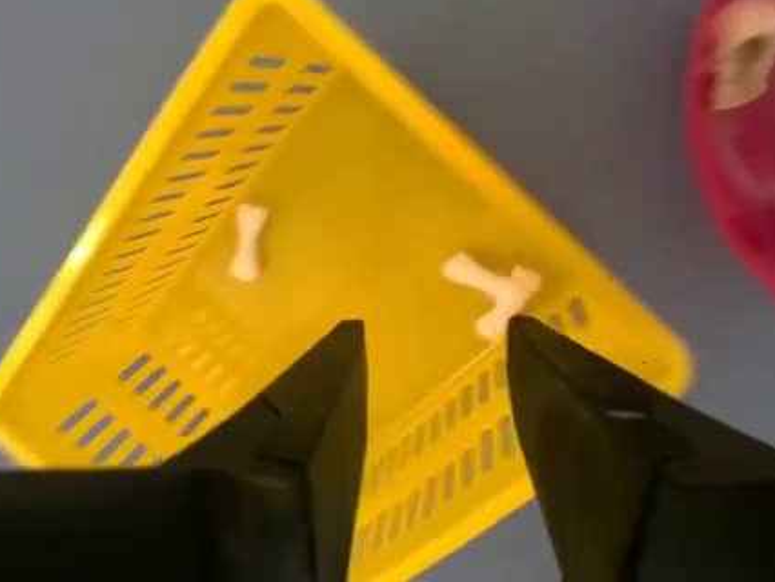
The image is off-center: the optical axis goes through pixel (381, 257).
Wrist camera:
What is the position of the white bone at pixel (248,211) relative to the gripper's fingertip point, as x, y, z in inches with camera axes x right, y down, z forward?
Answer: -2.0, -1.2, 2.8
